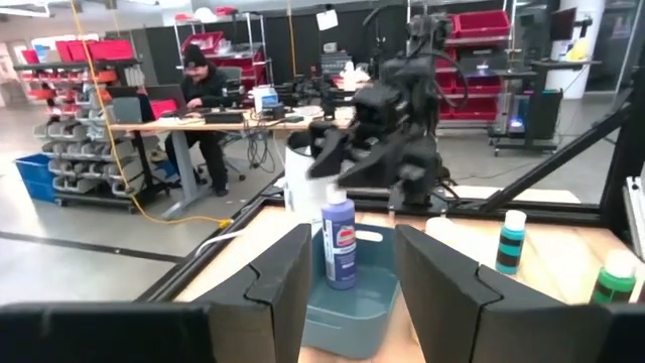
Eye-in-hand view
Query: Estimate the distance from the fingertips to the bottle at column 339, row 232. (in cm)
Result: My estimate: 36.6 cm.
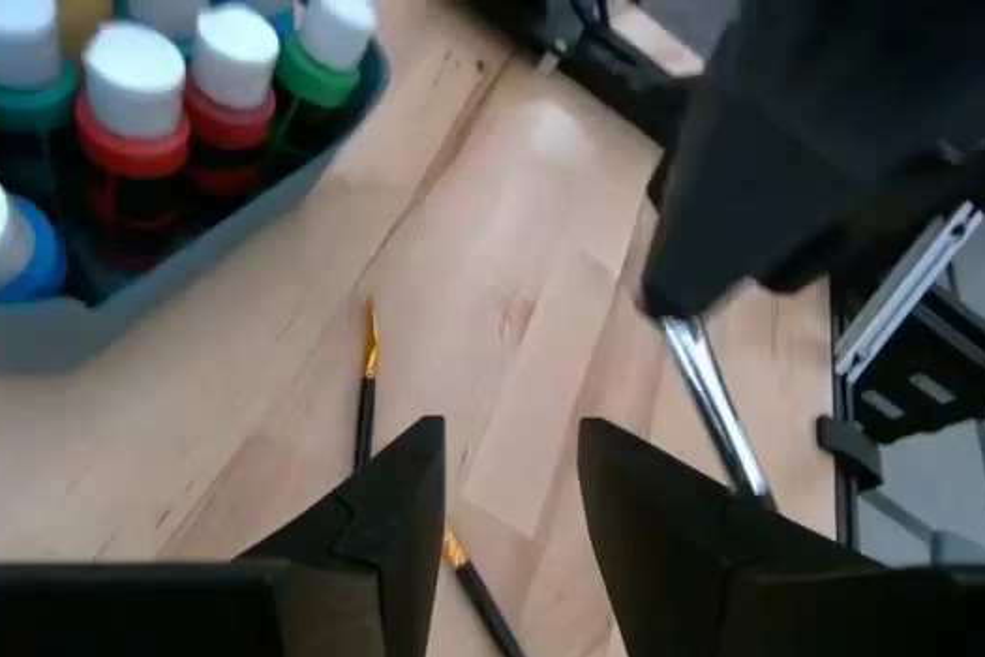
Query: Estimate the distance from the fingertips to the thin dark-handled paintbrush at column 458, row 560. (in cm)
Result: My estimate: 16.7 cm.
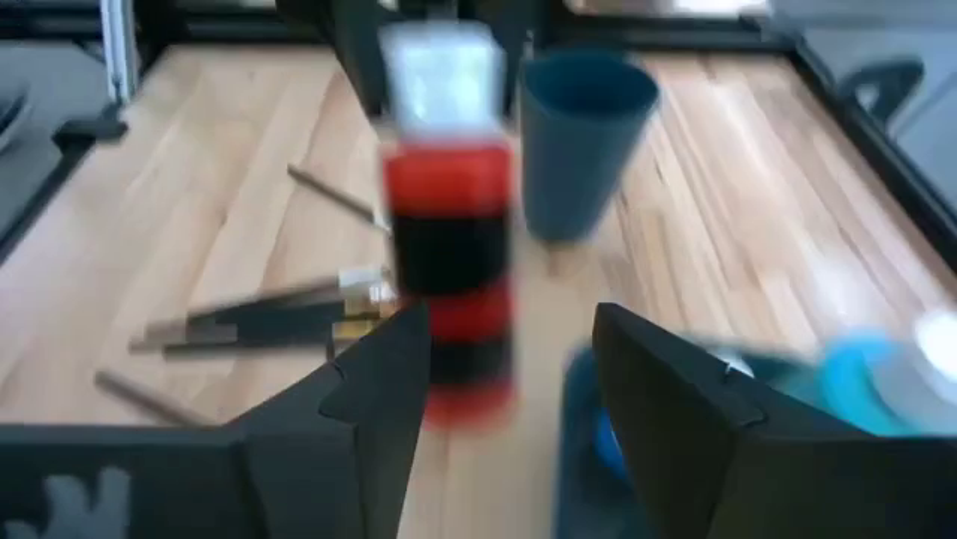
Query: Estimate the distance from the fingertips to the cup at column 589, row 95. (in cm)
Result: My estimate: 27.8 cm.
